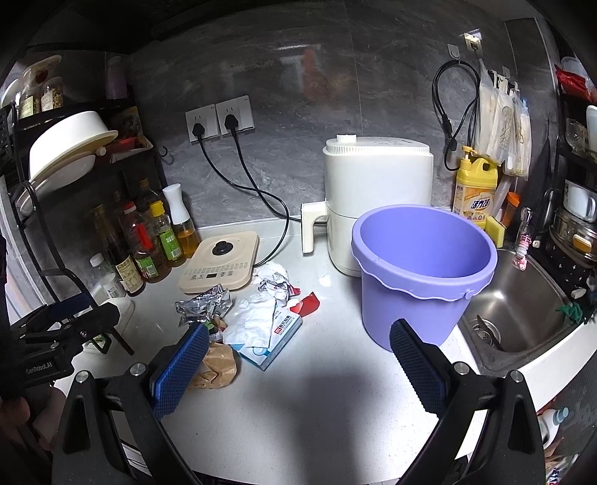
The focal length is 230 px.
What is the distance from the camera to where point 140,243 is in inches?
18.39

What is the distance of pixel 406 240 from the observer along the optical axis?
13.69 inches

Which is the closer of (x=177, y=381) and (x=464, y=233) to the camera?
(x=177, y=381)

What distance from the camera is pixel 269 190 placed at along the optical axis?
58.3 cm

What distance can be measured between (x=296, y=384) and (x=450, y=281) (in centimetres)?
23.5

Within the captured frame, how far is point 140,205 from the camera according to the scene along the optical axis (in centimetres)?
49.8

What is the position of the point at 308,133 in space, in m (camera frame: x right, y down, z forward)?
(0.025, -0.296, 0.497)

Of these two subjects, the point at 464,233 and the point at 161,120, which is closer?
the point at 464,233

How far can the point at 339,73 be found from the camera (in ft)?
1.34

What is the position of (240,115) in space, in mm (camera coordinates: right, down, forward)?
(-137, -334, 461)

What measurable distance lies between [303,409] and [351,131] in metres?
0.57

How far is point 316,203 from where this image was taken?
1.513 ft

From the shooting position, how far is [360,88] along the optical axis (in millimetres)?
426

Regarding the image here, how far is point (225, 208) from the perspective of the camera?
61.2 centimetres

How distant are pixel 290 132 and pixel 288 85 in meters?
0.12

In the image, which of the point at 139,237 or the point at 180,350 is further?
the point at 139,237

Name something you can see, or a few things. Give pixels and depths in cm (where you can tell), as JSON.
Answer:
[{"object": "bucket", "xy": [421, 272]}, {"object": "steel sink", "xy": [518, 302]}, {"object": "brown paper", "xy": [216, 368], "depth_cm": 27.3}, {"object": "box", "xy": [275, 337], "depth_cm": 32.7}]

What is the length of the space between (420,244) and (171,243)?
0.58 metres
